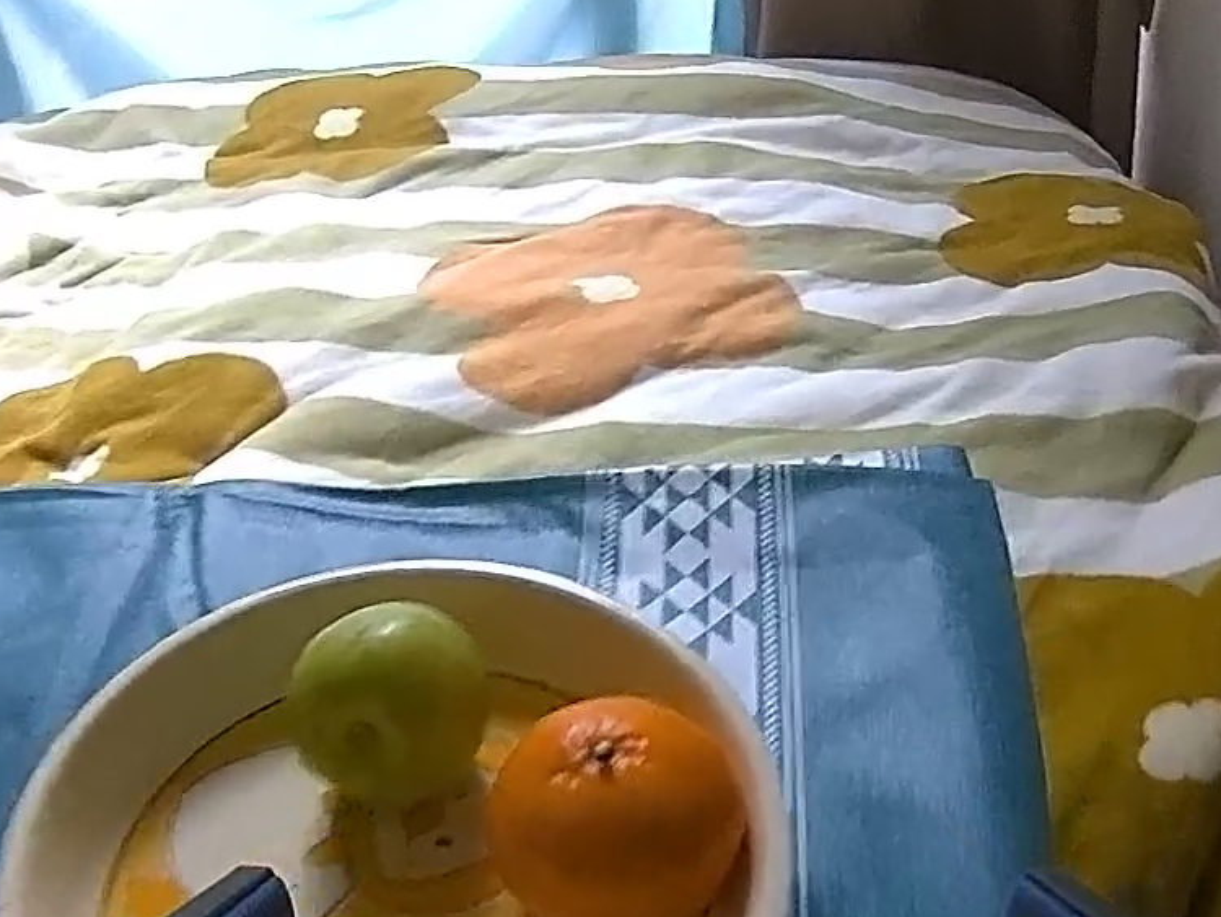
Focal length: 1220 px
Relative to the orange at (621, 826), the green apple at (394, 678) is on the left in the image.
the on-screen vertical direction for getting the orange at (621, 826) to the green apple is up
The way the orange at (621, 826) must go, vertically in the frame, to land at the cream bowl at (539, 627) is up.
